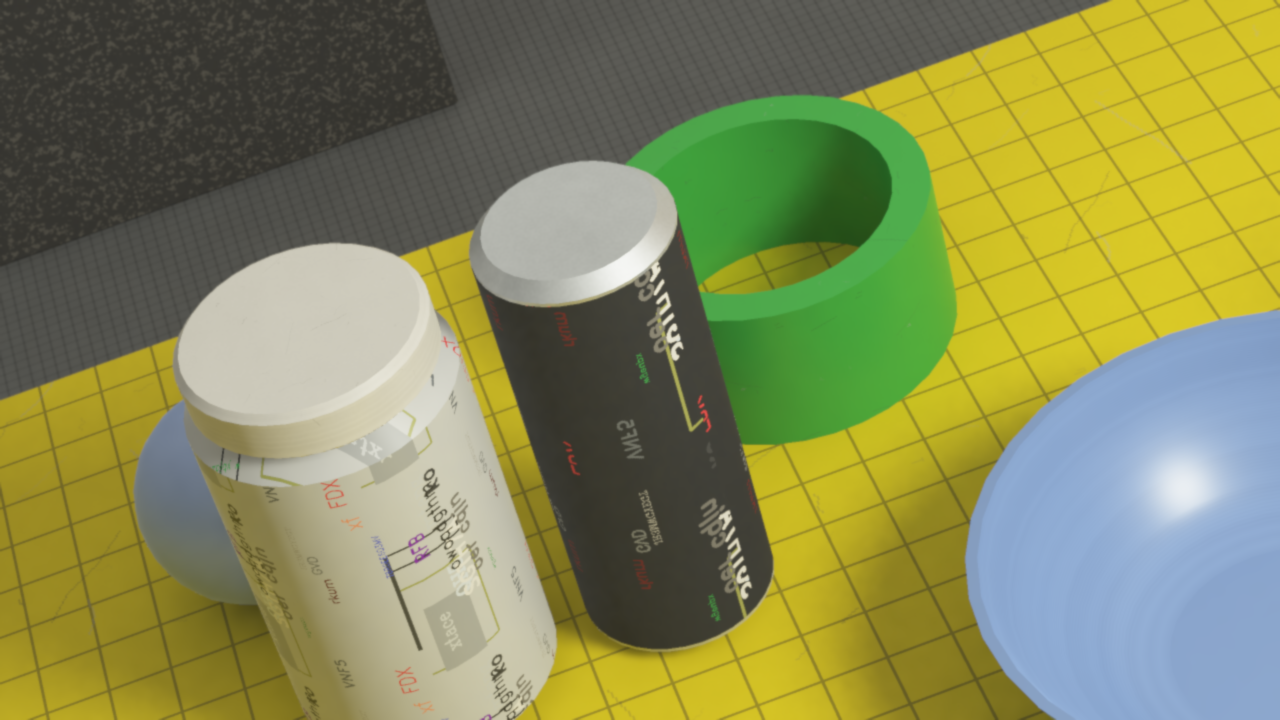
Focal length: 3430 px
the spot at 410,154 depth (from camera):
90 inches
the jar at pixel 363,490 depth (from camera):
33 inches
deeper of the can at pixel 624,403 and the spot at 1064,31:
the spot at 1064,31
